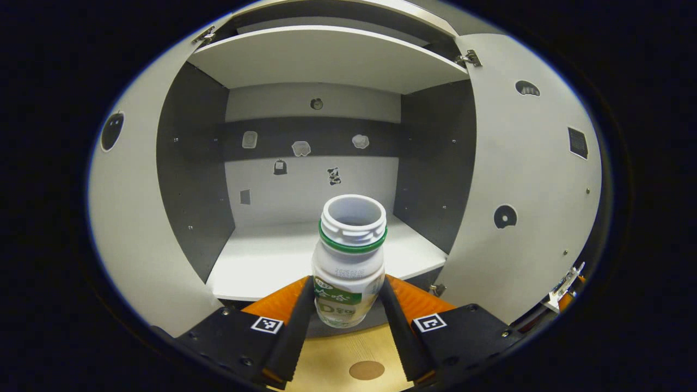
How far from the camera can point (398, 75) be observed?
0.294 meters

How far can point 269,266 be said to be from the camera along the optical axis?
0.286m

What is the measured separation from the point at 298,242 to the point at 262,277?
146 millimetres

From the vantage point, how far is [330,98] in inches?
15.71

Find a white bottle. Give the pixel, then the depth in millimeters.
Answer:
[349,256], 87 millimeters

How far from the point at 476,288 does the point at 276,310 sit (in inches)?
13.78

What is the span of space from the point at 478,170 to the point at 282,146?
1.448 ft

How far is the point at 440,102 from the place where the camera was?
0.996 ft

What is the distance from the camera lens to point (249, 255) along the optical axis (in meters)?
0.307

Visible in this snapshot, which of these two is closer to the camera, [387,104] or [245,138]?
[245,138]

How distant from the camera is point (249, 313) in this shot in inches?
2.52

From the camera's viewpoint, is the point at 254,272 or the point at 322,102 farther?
the point at 322,102

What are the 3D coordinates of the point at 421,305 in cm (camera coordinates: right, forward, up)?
(4.5, 8.1, -7.4)

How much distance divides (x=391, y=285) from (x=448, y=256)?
0.906 ft

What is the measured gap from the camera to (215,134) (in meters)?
0.290

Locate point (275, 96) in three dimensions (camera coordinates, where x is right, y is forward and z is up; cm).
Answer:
(-18.8, 35.3, 30.1)

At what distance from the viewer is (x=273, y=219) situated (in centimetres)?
46.0

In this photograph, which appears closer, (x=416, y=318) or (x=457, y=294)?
(x=416, y=318)
